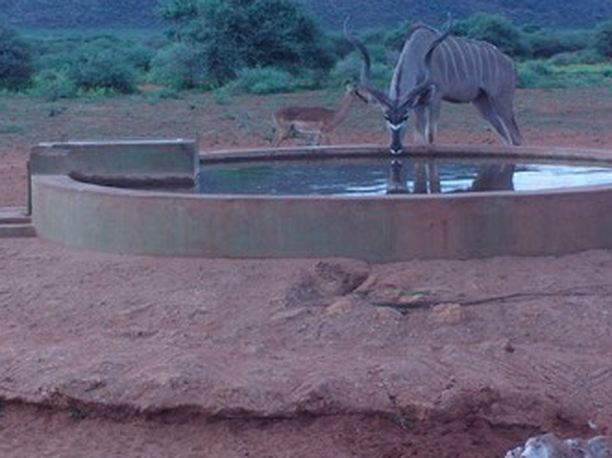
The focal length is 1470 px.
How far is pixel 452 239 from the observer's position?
8.69 m

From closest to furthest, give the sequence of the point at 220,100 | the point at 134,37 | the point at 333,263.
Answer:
the point at 333,263 → the point at 220,100 → the point at 134,37

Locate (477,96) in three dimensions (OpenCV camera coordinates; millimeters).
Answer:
(1715, -1319, 14616)

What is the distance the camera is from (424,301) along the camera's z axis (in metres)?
8.19

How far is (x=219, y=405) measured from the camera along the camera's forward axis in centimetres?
725

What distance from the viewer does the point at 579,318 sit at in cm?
802

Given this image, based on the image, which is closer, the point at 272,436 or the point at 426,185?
the point at 272,436

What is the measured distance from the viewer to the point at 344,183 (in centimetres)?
1115

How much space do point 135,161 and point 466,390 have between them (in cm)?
472

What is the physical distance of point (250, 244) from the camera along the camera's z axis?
29.0 feet

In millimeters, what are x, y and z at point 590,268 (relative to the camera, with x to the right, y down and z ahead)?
(1688, 235, 8653)

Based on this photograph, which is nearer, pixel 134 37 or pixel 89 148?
pixel 89 148

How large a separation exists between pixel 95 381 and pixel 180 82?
28.3m

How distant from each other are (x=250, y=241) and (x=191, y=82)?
2709cm

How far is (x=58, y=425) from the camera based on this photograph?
24.2ft

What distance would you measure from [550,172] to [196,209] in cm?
394

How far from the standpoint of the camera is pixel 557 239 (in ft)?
29.0

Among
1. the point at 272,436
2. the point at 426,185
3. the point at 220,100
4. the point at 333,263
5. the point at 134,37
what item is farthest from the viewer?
the point at 134,37

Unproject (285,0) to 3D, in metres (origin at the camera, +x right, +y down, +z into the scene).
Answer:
(-0.52, -5.85, 37.78)

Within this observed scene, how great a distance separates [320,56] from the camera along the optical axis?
37.6 m

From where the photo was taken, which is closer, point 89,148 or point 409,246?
point 409,246

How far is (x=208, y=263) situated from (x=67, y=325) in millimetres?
966

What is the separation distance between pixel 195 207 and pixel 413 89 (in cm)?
413
